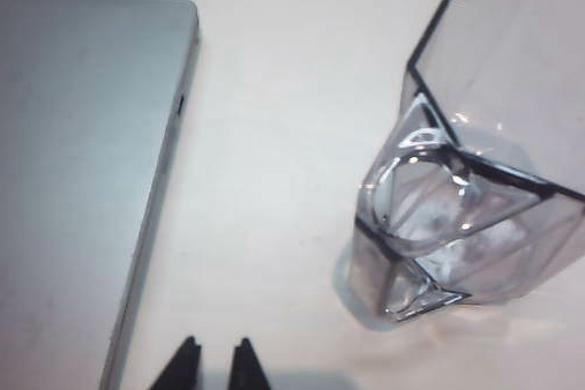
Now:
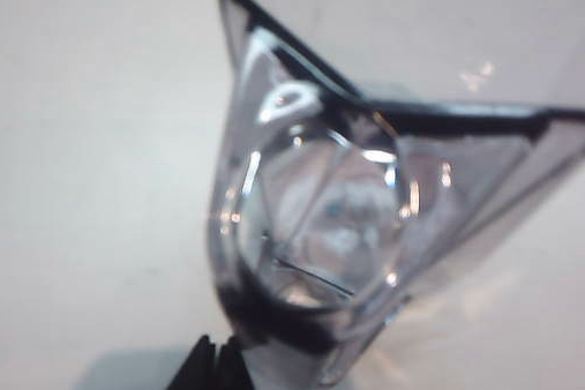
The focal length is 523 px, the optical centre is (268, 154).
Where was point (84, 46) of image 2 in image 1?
[279, 67]
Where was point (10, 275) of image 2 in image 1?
[222, 220]
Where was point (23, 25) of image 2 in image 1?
[237, 44]
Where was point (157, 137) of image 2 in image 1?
[326, 144]
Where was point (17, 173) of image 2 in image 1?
[229, 152]
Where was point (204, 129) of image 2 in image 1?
[361, 145]
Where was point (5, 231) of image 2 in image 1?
[220, 190]
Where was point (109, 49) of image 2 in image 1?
[297, 71]
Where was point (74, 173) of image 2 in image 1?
[267, 160]
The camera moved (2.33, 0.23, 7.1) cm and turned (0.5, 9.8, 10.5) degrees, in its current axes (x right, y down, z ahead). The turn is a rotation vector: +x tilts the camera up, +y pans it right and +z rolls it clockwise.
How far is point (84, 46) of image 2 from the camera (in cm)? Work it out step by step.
Same point in image 1: (279, 67)
Lens distortion: small
Corrected for the turn = (279, 67) rotated by (-0.5, -9.8, -10.5) degrees = (174, 78)
Shift in x = 174 - 84 = 90 px
Pixels from centre = 174 - 268 = -94 px
Depth = (focal length · move right - pixels from centre · move ahead) / shift = (523 · 2.33 - (-94) · 7.1) / 90 = (1218.59 - (-667.4)) / 90 = 1885.99 / 90 = 21.0 cm
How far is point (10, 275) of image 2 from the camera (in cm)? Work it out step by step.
Same point in image 1: (222, 220)
Lens distortion: small
Corrected for the turn = (222, 220) rotated by (-0.5, -9.8, -10.5) degrees = (144, 242)
Shift in x = 144 - 10 = 134 px
Pixels from centre = 144 - 268 = -124 px
Depth = (focal length · move right - pixels from centre · move ahead) / shift = (523 · 2.33 - (-124) · 7.1) / 134 = (1218.59 - (-880.4)) / 134 = 2098.99 / 134 = 15.7 cm
